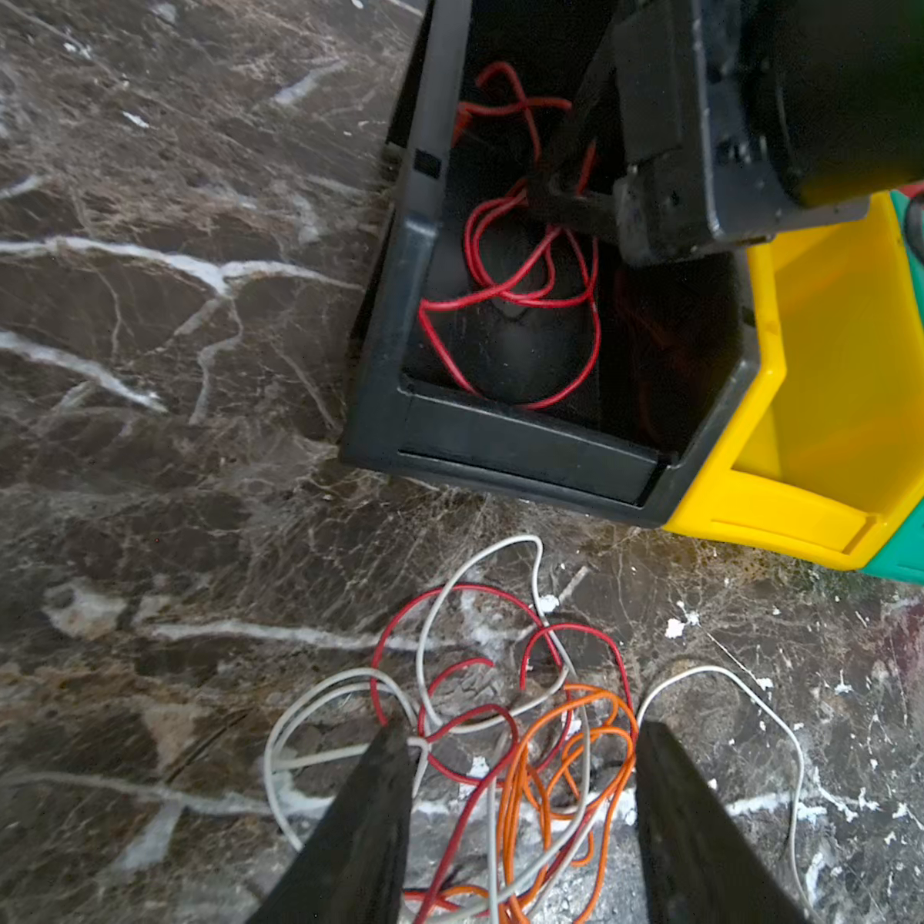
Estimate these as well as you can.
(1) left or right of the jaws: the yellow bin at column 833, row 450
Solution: right
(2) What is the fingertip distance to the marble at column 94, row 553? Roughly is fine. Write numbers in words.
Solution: five inches
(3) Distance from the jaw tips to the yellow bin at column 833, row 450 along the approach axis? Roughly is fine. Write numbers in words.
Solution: seven inches
